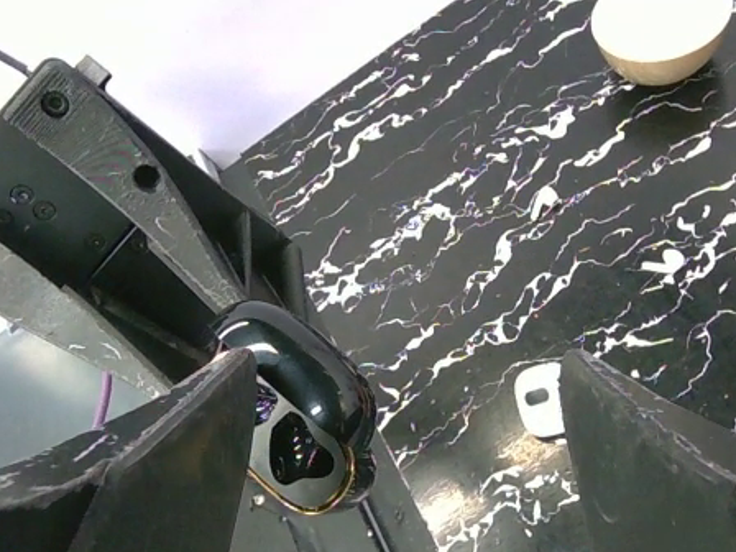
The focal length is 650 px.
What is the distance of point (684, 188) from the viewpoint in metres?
0.521

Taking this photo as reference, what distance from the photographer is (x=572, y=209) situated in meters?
0.557

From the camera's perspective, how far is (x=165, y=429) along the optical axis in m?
0.098

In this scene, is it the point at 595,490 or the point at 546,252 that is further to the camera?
the point at 546,252

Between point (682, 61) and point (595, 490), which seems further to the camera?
point (682, 61)

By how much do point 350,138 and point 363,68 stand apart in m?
0.104

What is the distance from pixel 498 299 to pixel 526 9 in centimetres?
34.7

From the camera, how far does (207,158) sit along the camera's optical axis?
81.2 cm

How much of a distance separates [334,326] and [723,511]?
547 mm

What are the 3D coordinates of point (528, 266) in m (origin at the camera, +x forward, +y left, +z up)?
(0.550, -0.139, 0.008)

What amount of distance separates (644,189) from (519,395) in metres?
0.212

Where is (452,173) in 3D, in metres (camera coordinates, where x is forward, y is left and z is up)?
(0.630, -0.084, 0.101)

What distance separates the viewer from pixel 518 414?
19.57 inches

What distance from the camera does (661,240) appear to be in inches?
20.05

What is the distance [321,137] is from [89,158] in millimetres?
552

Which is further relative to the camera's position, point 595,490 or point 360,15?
point 360,15

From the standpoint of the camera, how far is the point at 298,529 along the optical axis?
0.530 m

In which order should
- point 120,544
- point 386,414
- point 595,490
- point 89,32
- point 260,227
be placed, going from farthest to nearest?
point 89,32
point 386,414
point 260,227
point 595,490
point 120,544

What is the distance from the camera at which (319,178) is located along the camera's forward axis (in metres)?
0.703

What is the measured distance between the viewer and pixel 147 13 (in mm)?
669

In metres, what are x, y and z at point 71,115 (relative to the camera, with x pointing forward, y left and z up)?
(0.192, 0.086, 0.047)

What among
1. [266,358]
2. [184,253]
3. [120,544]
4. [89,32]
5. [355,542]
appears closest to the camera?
[120,544]

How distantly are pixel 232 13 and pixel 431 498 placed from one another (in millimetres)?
535
